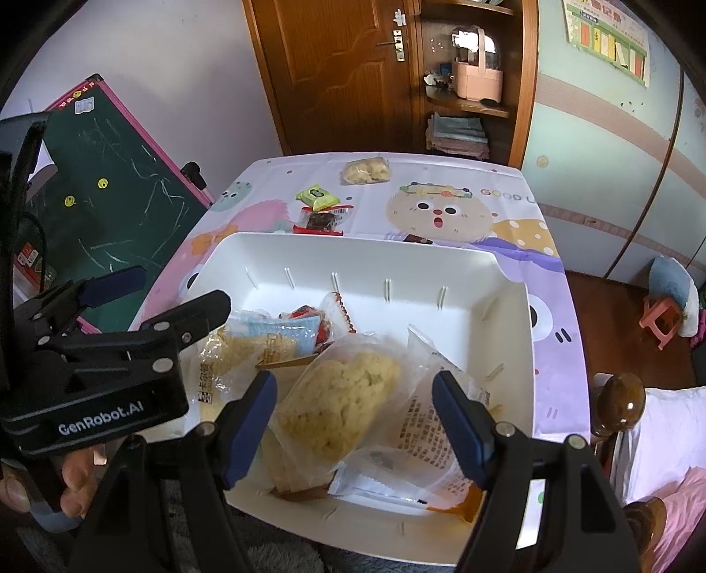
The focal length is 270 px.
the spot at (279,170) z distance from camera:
544 mm
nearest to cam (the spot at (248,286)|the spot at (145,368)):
The spot at (145,368)
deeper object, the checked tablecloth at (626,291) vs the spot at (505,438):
Not in view
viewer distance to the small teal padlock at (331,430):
Not visible
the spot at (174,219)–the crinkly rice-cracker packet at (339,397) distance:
713 mm
